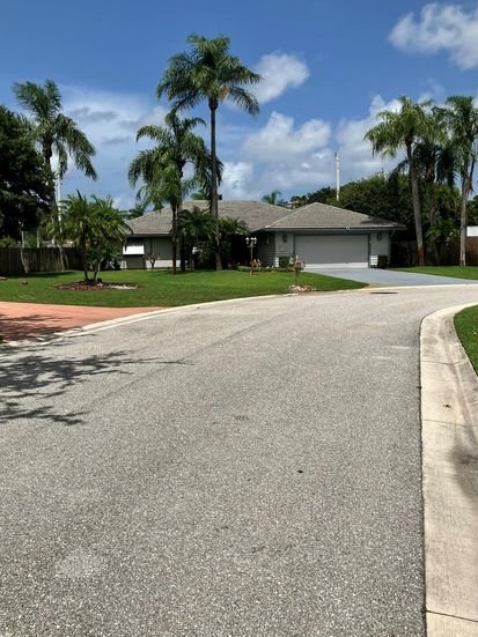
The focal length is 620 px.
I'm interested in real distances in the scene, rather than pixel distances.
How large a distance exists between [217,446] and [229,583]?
2.13m

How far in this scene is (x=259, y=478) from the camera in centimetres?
458

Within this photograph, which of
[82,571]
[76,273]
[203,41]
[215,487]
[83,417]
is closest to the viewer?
[82,571]

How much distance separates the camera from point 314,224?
41375mm

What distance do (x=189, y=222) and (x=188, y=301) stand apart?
669 inches

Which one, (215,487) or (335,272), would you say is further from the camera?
(335,272)

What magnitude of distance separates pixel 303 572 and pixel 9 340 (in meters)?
9.71

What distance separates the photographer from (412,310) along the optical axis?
16557mm

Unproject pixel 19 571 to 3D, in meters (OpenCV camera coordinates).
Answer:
(-1.15, 1.32, 3.23)

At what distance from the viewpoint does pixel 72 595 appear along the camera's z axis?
302cm

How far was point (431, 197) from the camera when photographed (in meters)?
42.9

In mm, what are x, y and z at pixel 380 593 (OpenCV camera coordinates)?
(701, 1367, 3094)

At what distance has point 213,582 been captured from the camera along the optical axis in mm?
3161

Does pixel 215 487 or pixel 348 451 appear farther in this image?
pixel 348 451

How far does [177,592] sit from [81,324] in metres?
11.7

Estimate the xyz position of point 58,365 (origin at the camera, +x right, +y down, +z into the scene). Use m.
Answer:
(-2.65, 0.70, 9.04)

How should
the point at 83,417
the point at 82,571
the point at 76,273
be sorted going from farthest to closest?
the point at 76,273, the point at 83,417, the point at 82,571

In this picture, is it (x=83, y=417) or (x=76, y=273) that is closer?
(x=83, y=417)

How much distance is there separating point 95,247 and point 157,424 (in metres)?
21.5

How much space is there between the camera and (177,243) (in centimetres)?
4001

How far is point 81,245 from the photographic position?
26170 millimetres

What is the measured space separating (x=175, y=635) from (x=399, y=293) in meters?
22.2

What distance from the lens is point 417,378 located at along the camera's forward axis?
807 centimetres
